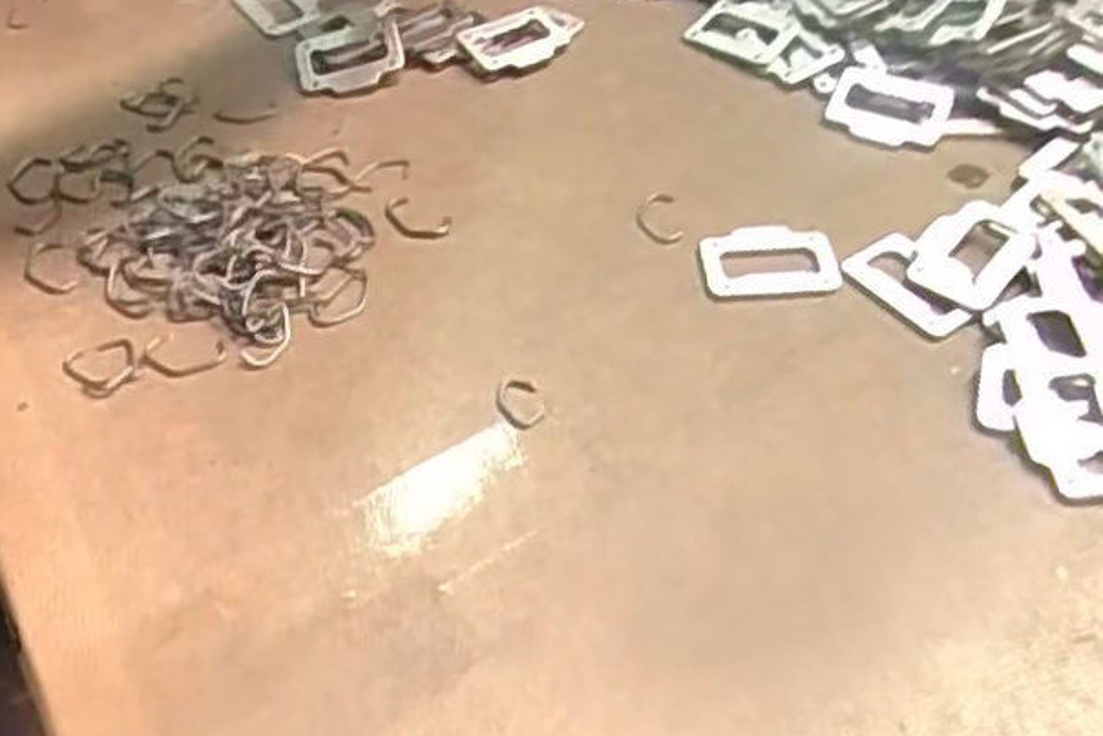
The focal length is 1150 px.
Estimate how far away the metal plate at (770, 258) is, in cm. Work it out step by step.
Endpoints: (699, 266), (836, 257)
Physical span ≈ 5.6 cm
Apparent span = sqrt((836 - 699)^2 + (266 - 257)^2) = 137 px
Distance = focal length * physical span / apparent span = 1150 * 5.6 / 137 = 47.0 cm
